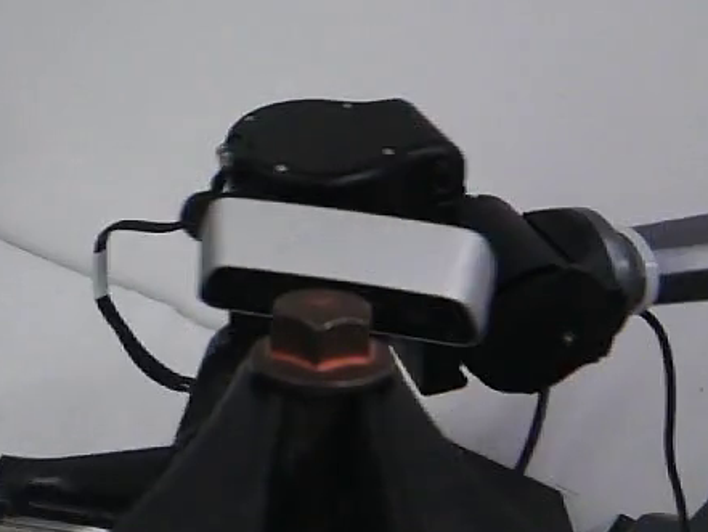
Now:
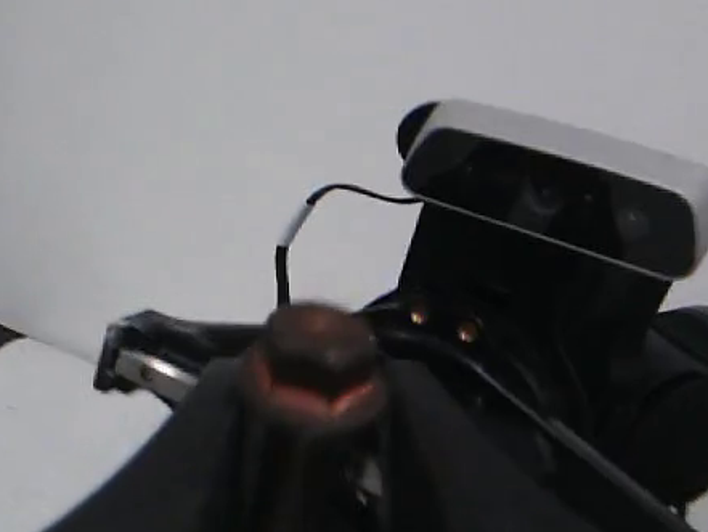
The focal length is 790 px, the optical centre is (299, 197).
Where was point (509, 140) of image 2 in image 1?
moved
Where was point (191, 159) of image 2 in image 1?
[90, 26]
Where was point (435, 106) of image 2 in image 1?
moved
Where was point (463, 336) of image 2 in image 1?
moved
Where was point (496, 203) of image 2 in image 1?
moved
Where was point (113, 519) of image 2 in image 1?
on the gripper
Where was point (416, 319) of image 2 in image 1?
moved
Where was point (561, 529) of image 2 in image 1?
on the gripper
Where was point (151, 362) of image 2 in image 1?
moved
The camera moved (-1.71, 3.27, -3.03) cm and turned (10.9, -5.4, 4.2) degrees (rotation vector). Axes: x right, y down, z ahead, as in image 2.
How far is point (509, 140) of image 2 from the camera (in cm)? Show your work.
In image 1: it moved, so can't triangulate
Depth by eye ~ 18.9 cm
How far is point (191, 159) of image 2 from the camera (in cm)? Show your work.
In image 1: (90, 26)
Lens distortion: small
Corrected for the turn = (90, 26) rotated by (-10.9, 5.4, -4.2) degrees = (166, 193)
Parallax in y = 193 - 159 = 34 px
Pixels from centre = 193 - 197 = -4 px
Depth = (focal length * move down - pixels from centre * move ahead) / parallax = (790 * 3.27 - (-4) * (-3.03)) / 34 = (2583.3 - 12.12) / 34 = 2571.18 / 34 = 75.6 cm
